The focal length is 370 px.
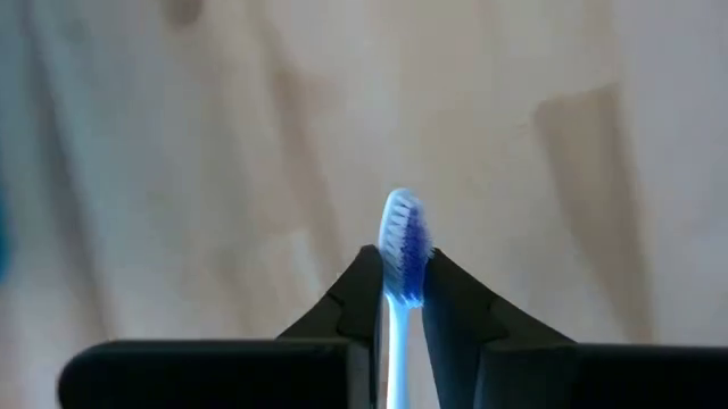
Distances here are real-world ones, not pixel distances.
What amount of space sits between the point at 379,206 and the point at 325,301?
74mm

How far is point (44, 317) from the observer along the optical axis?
0.153 m

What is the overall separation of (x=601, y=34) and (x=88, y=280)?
0.226 meters

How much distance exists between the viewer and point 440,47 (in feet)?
0.466

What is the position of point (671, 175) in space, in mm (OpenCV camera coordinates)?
(111, -12, 132)

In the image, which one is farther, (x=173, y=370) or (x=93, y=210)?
(x=93, y=210)

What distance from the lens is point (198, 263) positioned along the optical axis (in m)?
0.148

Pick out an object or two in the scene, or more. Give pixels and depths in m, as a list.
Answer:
- blue-bristled toothbrush (405, 245): 0.099 m

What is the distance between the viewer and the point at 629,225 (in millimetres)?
133

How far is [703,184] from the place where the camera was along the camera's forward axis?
131 mm

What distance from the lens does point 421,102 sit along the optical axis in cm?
14.2

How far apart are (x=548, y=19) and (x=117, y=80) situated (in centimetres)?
17.6

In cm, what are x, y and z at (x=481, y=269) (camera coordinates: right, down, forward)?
(4.3, 2.3, 13.7)

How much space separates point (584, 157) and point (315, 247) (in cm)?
10.6

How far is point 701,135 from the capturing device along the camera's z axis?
0.432 ft

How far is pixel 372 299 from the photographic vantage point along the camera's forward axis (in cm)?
7.3
